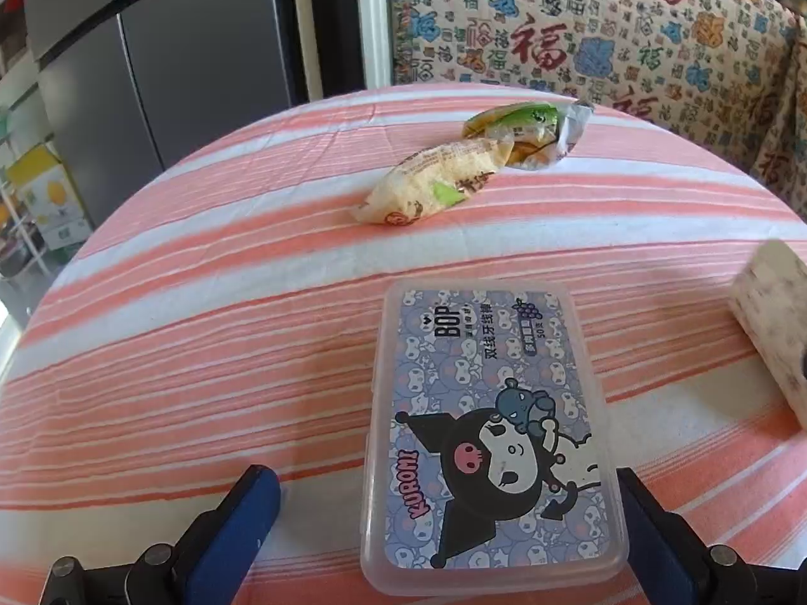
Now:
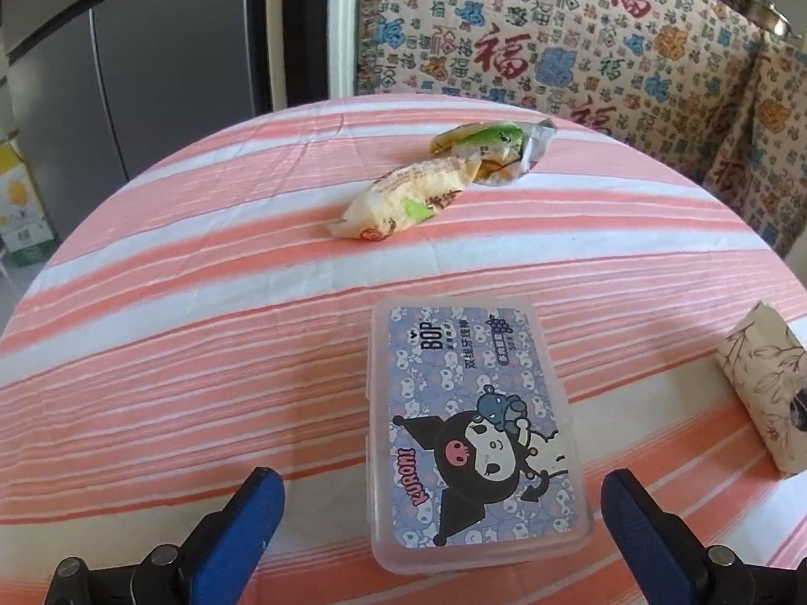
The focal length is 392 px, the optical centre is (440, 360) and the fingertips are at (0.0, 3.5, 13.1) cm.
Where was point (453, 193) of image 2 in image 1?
[485, 176]
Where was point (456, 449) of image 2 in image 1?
[468, 453]
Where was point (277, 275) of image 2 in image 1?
[297, 262]
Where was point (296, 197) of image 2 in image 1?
[322, 184]
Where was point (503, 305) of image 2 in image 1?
[533, 288]
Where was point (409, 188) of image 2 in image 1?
[438, 171]
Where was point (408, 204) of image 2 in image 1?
[437, 187]
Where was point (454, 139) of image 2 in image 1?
[487, 121]
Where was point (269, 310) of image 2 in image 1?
[285, 298]
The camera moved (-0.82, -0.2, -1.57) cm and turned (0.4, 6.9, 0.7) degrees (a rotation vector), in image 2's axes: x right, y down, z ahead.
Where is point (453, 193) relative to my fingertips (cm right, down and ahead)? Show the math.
Match in image 1: (485, 176)
Lens distortion: too large to triangulate
Depth ≈ 22.2 cm
Right of the camera ≈ 0.8 cm
Down from the camera ≈ -10.1 cm
From the fingertips = (right, down, depth) - fingertips = (0.8, -10.1, 22.2) - (0.0, 3.5, 13.1) = (0.8, -13.6, 9.1) cm
Between the fingers? no
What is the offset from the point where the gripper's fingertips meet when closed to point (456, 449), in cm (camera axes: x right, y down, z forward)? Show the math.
Match in image 1: (468, 453)
Lens distortion: small
Corrected for the turn = (468, 453) rotated by (-0.4, -6.9, -0.7) degrees = (422, 456)
Parallax in x = 422 - 456 = -34 px
Pixels from centre = 422 - 440 = -18 px
Depth = (focal length · move right - pixels from centre · move ahead) / parallax = (392 · (-0.82) - (-18) · (-1.57)) / (-34) = (-321.44 - 28.26) / (-34) = -349.7 / (-34) = 10.3 cm
Right of the camera = (x - centre x) · depth / focal length = (456 - 440) · 10.3 / 392 = 0.4 cm
Down from the camera = (y - centre y) · depth / focal length = (449 - 360) · 10.3 / 392 = 2.3 cm
From the fingertips = (right, down, depth) - fingertips = (0.4, 2.3, 10.3) - (0.0, 3.5, 13.1) = (0.4, -1.2, -2.8) cm
Between the fingers? maybe
